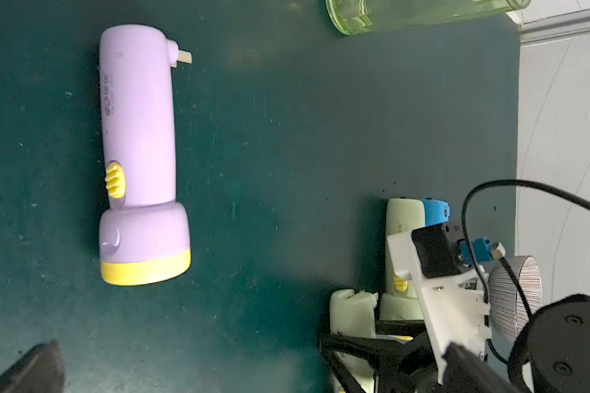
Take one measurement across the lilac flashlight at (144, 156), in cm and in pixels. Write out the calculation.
True size ≈ 12.0 cm
Opposite edges: (144, 284), (145, 26)
Size in the image = √((145 − 144)² + (284 − 26)²) = 258 px
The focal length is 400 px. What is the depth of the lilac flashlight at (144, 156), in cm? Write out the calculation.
Depth = focal length × true size ÷ size in the image = 400 × 12.0 ÷ 258 = 18.6 cm
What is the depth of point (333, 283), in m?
0.349
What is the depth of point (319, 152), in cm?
33.9
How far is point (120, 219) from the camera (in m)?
0.192
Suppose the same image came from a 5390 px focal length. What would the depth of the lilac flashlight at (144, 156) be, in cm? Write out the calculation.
Depth = focal length × true size ÷ size in the image = 5390 × 12.0 ÷ 258 = 250.7 cm
